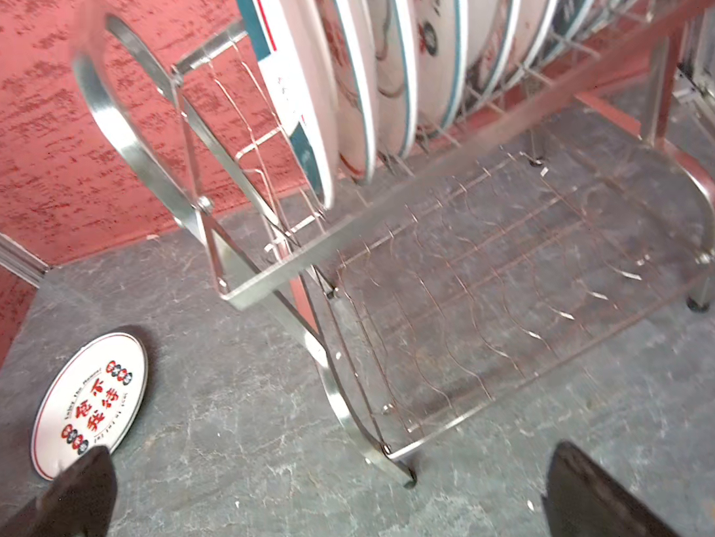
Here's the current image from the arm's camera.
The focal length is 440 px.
The approach depth from the fingertips to the dish rack seen at [280, 271] is about 4.0 in.
Seen from the wrist camera, the dish rack seen at [280, 271] is offset from the fingertips by 0.8 in left.
